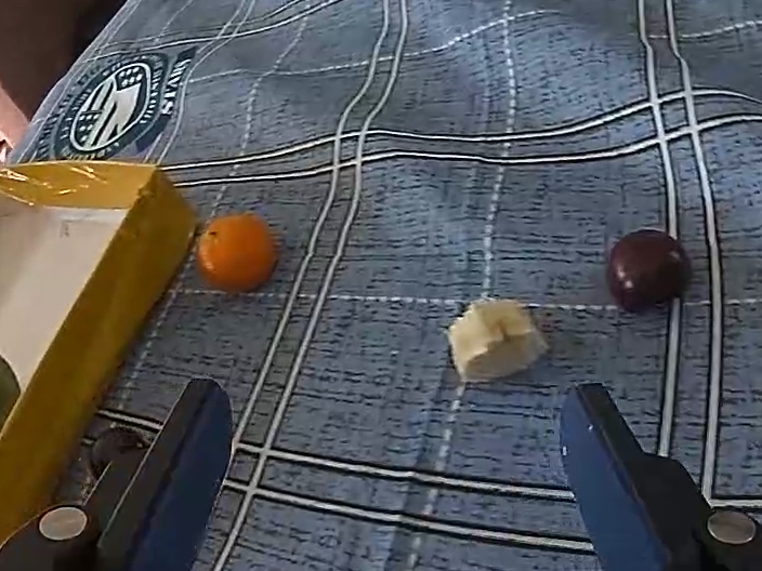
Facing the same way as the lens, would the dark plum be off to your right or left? Right.
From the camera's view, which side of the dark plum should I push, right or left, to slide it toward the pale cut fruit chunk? Right.
